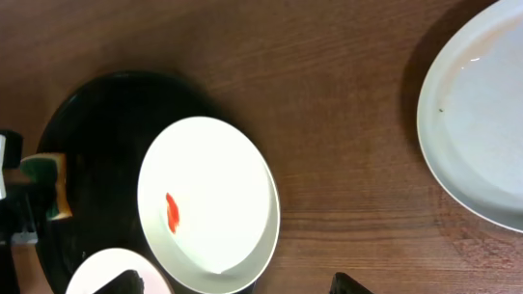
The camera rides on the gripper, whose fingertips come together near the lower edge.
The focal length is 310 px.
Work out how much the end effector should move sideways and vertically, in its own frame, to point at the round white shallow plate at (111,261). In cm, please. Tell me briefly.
You'd move 16.4 centimeters left and 20.9 centimeters down.
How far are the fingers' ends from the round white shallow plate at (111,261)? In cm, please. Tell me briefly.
Close to 36.8 centimeters.
